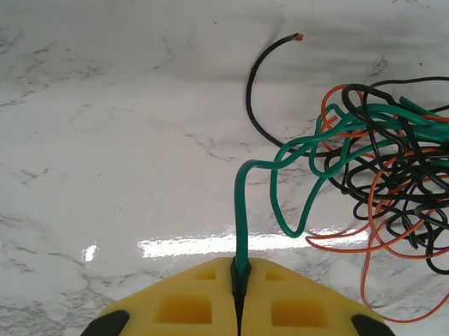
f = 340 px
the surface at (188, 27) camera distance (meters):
0.17
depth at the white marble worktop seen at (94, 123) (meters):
0.17
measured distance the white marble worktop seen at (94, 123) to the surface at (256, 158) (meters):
0.09
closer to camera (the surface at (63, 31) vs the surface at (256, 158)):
surface at (63, 31)
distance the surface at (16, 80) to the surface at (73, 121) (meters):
0.03
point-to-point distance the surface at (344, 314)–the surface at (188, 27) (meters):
0.15
